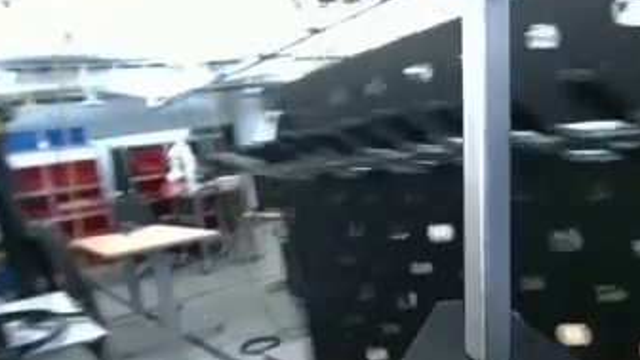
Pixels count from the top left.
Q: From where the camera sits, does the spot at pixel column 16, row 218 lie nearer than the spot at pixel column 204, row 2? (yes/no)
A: Yes.
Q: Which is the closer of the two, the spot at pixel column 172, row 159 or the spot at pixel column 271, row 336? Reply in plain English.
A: The spot at pixel column 271, row 336, by the look of it.
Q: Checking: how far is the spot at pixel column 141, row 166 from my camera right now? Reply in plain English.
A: Somewhere near 16.1 ft.
